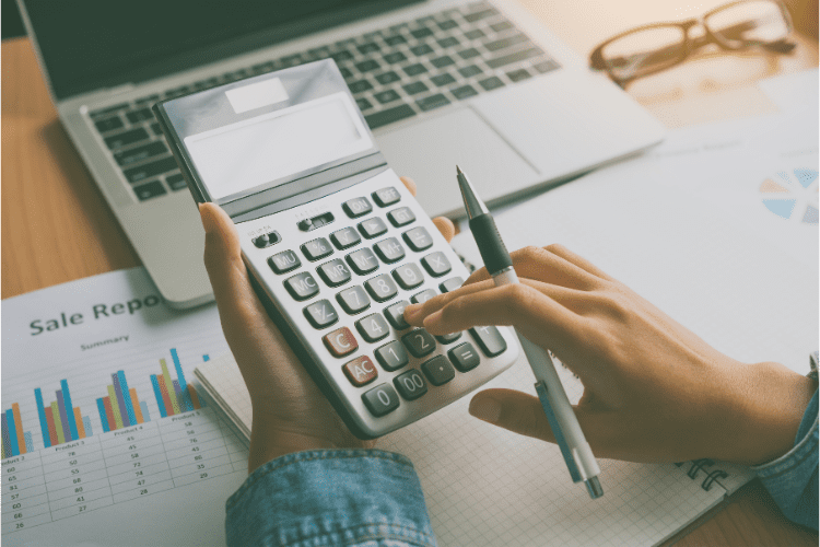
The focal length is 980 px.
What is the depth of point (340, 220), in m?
0.444
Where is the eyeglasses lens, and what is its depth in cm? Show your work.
Position in the image: (644, 51)
Endpoints: (605, 62), (684, 39)
Span in the image = √((684 - 605)² + (62 - 39)²) = 82 px
True span ≈ 5.3 cm
Distance from the camera = focal length × true span / span in the image = 980 × 5.3 / 82 = 63.3 cm
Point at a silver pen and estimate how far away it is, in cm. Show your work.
Position in the image: (535, 353)
Endpoints: (456, 166), (594, 498)
Span in the image = √((594 - 456)² + (498 - 166)²) = 360 px
True span ≈ 13.6 cm
Distance from the camera = focal length × true span / span in the image = 980 × 13.6 / 360 = 37.0 cm
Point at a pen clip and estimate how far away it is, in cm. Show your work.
Position in the image: (558, 431)
Endpoints: (537, 382), (578, 481)
Span in the image = √((578 - 537)² + (481 - 382)²) = 107 px
True span ≈ 4.0 cm
Distance from the camera = focal length × true span / span in the image = 980 × 4.0 / 107 = 36.6 cm
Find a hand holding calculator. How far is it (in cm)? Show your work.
Position in the image: (332, 242)
Endpoints: (227, 88), (441, 406)
Span in the image = √((441 - 227)² + (406 - 88)²) = 383 px
True span ≈ 17.0 cm
Distance from the camera = focal length × true span / span in the image = 980 × 17.0 / 383 = 43.5 cm
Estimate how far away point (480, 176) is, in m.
0.518
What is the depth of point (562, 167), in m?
0.525
